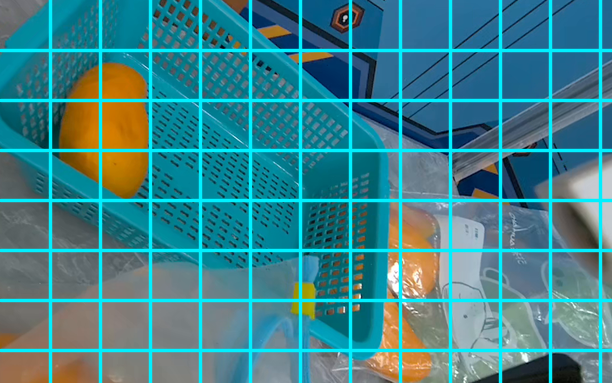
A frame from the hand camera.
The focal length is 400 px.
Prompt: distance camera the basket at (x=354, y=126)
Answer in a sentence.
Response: The camera sees the basket at (x=354, y=126) at a depth of 18.9 in.

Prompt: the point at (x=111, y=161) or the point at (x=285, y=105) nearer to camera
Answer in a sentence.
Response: In the comparison between the point at (x=111, y=161) and the point at (x=285, y=105), the closer to the camera is the point at (x=111, y=161).

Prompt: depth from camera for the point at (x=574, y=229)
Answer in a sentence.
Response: The distance from the camera to the point at (x=574, y=229) comes out to 5.0 in.

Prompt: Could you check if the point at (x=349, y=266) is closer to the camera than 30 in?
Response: Yes

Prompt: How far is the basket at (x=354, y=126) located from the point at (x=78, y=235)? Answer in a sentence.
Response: The distance from the basket at (x=354, y=126) to the point at (x=78, y=235) is 12.6 in.

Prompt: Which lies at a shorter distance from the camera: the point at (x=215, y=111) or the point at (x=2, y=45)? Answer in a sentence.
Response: Comparing how far the point at (x=215, y=111) and the point at (x=2, y=45) are from the camera, the nearer is the point at (x=2, y=45).

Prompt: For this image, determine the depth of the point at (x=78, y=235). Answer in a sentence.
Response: Seen from the camera, the point at (x=78, y=235) lies at a depth of 12.2 in.

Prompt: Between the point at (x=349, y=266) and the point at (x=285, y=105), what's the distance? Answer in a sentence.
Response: A straight line from the point at (x=349, y=266) to the point at (x=285, y=105) would be 7.3 in long.

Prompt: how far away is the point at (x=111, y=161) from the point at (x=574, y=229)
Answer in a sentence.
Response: The distance from the point at (x=574, y=229) to the point at (x=111, y=161) is 10.8 in.

